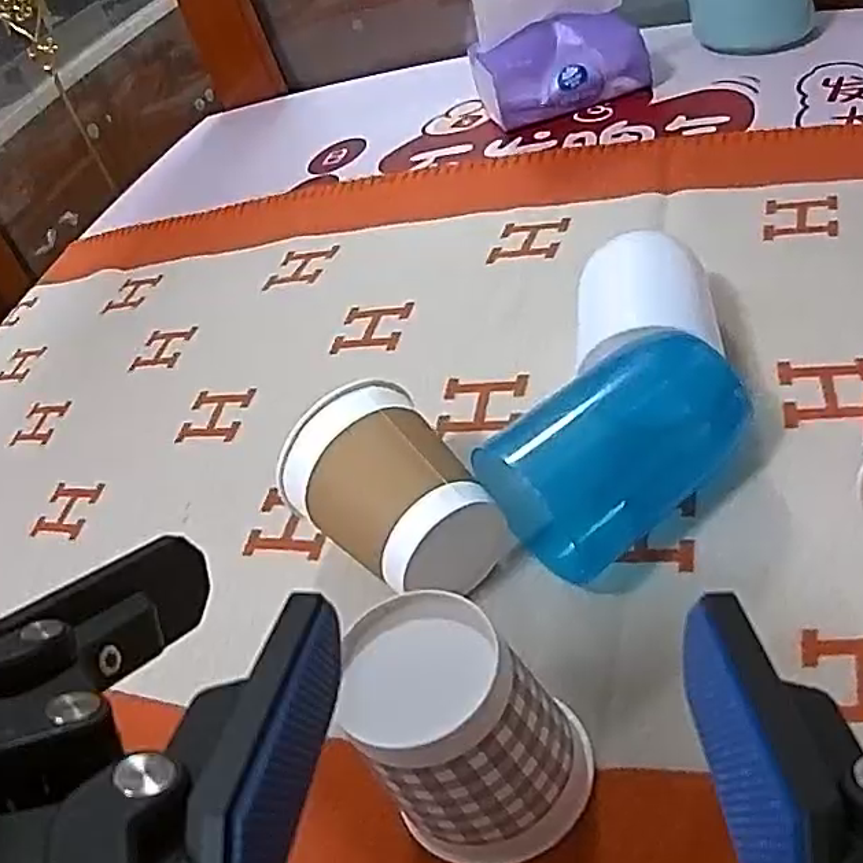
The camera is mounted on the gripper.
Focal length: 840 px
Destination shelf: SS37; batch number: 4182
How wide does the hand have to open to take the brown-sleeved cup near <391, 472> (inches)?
2.4
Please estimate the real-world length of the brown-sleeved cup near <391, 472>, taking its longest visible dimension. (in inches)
4.1
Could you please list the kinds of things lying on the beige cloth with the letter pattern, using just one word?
Cups
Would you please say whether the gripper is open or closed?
The gripper is open.
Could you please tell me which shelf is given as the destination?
The destination shelf is SS37.
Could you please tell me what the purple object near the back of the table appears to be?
It appears to be a soft purple pack of tissues.
